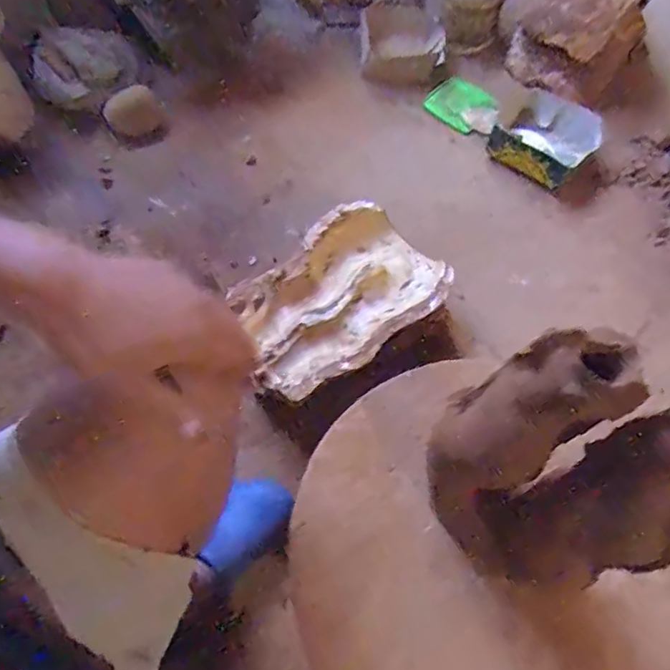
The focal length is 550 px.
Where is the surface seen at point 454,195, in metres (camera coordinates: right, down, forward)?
(0.252, -0.290, 1.153)

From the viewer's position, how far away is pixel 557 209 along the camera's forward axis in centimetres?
110.2

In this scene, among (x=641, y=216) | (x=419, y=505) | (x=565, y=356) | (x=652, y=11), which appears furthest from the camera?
(x=652, y=11)

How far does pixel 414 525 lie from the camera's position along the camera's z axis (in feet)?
1.810

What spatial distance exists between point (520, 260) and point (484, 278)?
8.0 centimetres

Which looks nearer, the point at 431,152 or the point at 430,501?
the point at 430,501

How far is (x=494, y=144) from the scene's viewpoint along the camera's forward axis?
1144mm

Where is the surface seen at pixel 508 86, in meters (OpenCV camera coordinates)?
(0.390, -0.555, 1.236)

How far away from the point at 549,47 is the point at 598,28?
3.95 inches

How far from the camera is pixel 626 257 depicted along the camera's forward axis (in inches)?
42.47

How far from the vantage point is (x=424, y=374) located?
2.038 feet

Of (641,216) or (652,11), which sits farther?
(652,11)

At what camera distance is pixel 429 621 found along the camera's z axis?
0.519 metres

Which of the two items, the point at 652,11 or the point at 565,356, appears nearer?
the point at 565,356

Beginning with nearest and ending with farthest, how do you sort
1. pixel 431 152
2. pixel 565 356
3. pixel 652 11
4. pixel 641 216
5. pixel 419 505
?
1. pixel 565 356
2. pixel 419 505
3. pixel 641 216
4. pixel 431 152
5. pixel 652 11

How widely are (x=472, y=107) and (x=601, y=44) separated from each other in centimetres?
29.7

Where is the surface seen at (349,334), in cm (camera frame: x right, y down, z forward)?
(2.4, 0.0, 85.2)

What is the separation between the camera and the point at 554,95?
119.6cm

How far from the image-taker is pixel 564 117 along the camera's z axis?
1169mm

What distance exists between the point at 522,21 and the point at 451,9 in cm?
19.0

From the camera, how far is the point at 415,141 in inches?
48.08

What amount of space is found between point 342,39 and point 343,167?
0.318 m

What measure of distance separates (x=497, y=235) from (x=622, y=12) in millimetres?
523
